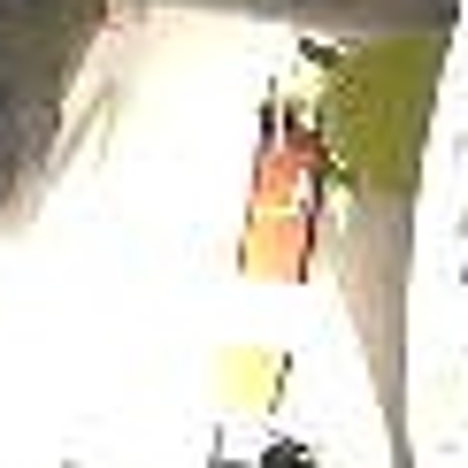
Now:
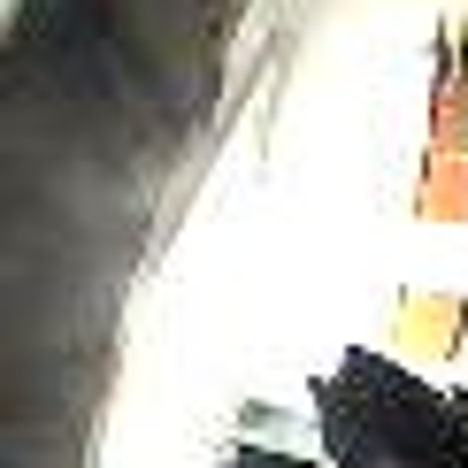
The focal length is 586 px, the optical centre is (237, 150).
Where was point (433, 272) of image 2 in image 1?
[256, 325]
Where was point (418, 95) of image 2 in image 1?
[243, 153]
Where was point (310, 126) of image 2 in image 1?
[138, 177]
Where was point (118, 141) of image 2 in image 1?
out of view
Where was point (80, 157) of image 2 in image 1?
out of view
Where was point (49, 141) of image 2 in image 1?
out of view
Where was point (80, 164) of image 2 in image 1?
out of view
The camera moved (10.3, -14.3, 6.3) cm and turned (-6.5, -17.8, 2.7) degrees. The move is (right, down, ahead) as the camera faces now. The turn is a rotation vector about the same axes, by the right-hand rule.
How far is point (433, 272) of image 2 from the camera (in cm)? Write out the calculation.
Match in image 1: (256, 325)
Lens distortion: too large to triangulate
Depth: about 477.9 cm
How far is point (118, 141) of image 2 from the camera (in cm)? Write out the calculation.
Match in image 1: out of view, so can't triangulate
Depth: about 282.5 cm
